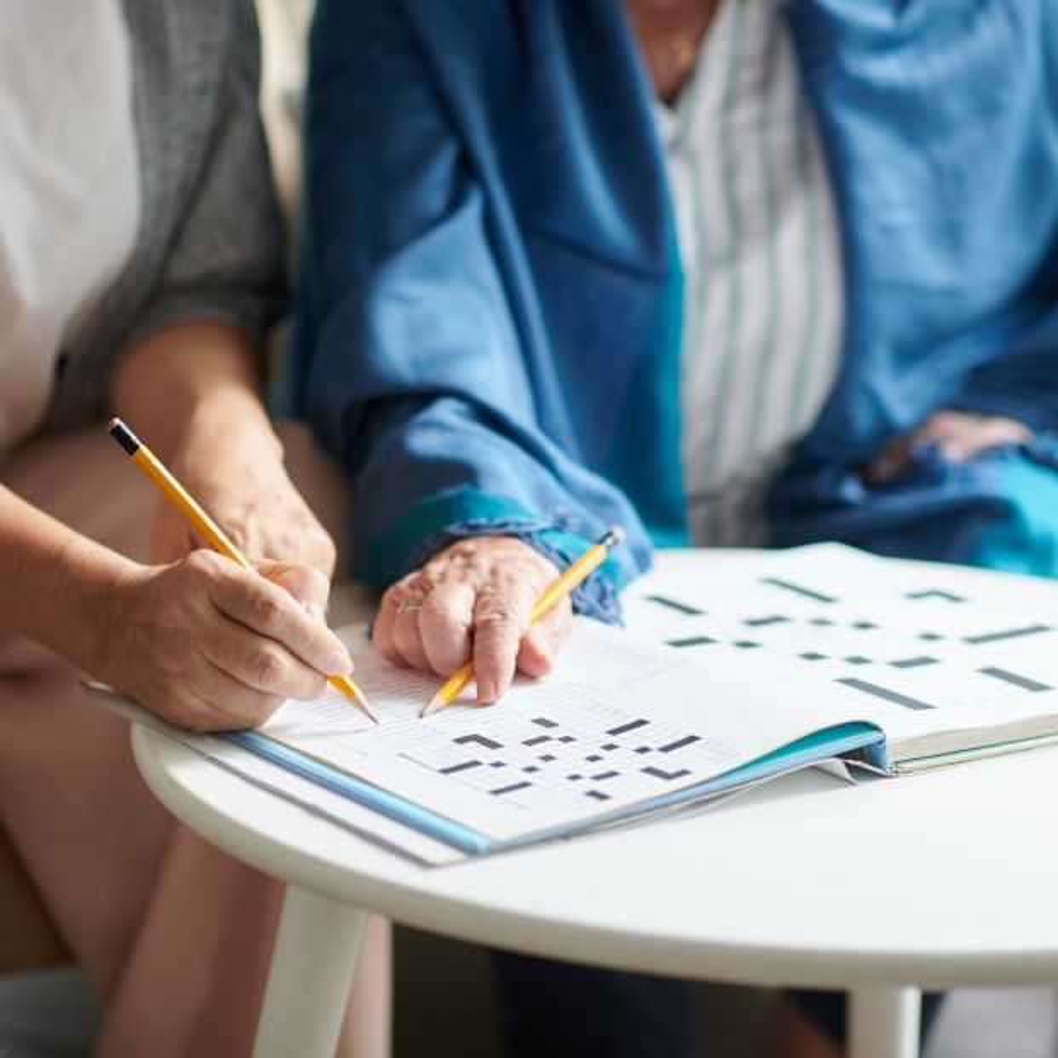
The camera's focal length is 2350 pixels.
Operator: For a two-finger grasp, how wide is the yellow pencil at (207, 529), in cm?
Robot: 0.7 cm.
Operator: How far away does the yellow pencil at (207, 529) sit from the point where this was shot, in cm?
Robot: 103.6 cm.
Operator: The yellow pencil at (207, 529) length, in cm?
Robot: 17.5 cm.
